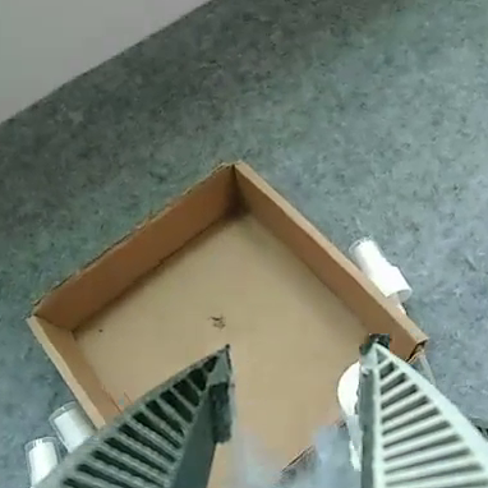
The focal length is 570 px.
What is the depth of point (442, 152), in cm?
36.9
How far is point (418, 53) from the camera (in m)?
0.405
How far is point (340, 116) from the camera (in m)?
0.392
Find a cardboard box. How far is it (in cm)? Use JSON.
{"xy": [228, 268], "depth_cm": 35.7}
